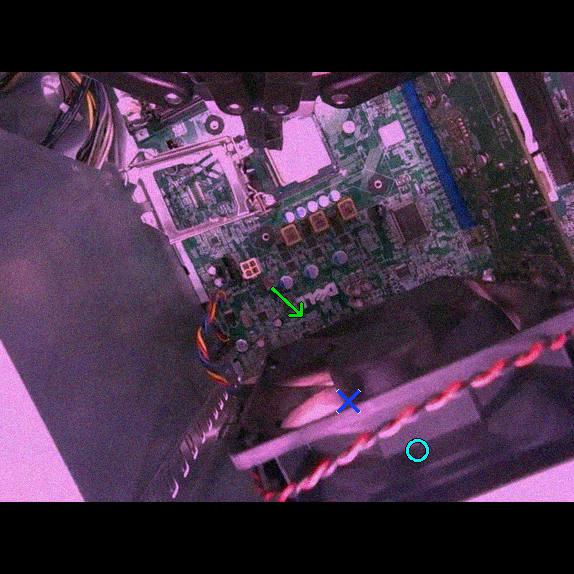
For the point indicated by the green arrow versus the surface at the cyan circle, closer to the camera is the surface at the cyan circle.
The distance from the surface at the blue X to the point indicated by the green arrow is 0.110 m.
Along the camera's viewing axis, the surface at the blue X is 0.117 m out.
